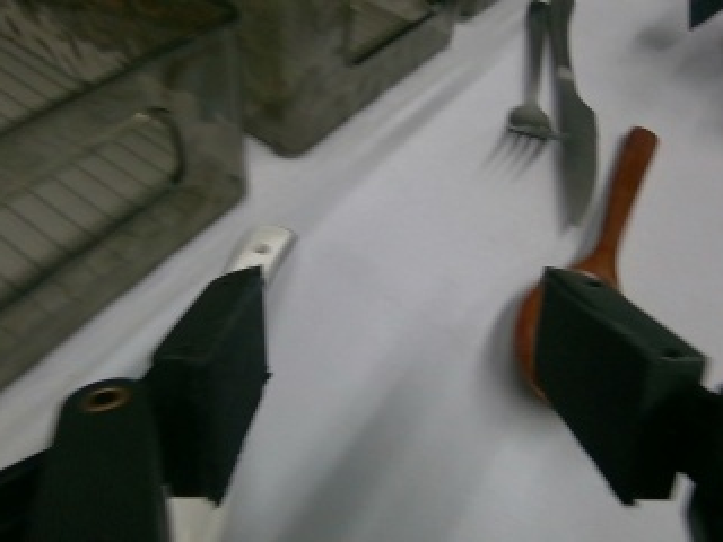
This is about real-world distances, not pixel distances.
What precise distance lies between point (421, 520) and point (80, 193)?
17.6 centimetres

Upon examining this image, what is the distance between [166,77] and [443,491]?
14.5 centimetres

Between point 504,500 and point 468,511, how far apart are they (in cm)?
1.2

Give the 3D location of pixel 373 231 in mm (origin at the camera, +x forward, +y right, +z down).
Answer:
(205, 5, -16)

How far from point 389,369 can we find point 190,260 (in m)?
0.085

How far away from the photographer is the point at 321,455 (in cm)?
15.0

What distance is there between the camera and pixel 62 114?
11.6cm

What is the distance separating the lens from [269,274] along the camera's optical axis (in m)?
0.177

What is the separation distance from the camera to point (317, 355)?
6.64 inches

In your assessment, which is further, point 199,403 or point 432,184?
point 432,184

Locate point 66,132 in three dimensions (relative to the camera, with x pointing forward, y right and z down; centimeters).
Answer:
(11.9, -7.2, -3.4)

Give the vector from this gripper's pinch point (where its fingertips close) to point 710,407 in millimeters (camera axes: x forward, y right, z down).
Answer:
(-47, 38, 11)

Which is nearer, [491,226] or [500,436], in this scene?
[500,436]

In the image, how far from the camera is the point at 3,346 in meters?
0.138

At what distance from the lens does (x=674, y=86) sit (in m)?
0.301

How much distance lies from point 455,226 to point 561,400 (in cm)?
12.7

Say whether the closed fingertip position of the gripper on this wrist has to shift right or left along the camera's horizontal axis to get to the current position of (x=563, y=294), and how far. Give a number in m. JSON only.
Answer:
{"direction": "right", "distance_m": 0.028}

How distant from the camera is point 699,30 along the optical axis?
0.348 meters

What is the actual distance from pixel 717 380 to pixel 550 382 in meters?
0.129

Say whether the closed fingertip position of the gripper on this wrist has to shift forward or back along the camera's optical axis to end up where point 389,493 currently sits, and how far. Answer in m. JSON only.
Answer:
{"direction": "forward", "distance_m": 0.032}

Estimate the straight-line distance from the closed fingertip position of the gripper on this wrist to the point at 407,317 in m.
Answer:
0.070

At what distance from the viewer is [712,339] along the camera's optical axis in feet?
0.628

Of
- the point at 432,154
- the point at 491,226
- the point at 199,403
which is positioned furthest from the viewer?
the point at 432,154

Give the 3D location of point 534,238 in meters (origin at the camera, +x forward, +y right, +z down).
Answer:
(0.212, 0.075, -0.014)

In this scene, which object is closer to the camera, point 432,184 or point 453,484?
point 453,484

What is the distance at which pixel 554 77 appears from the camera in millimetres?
285

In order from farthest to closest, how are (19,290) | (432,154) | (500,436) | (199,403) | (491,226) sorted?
(432,154) → (491,226) → (500,436) → (19,290) → (199,403)
